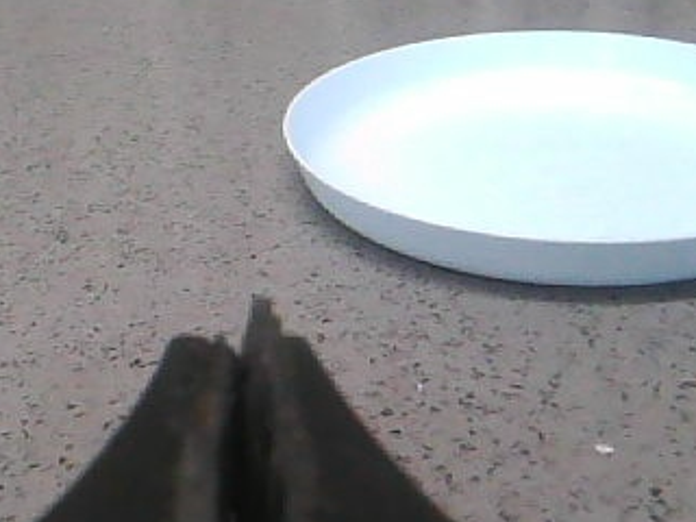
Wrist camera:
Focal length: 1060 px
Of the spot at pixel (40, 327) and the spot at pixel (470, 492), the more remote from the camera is the spot at pixel (40, 327).
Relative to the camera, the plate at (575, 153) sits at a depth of 0.388 metres.
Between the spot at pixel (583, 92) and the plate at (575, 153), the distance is 0.058 metres.
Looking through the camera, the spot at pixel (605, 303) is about 0.299 metres away.
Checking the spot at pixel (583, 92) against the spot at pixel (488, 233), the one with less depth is the spot at pixel (488, 233).
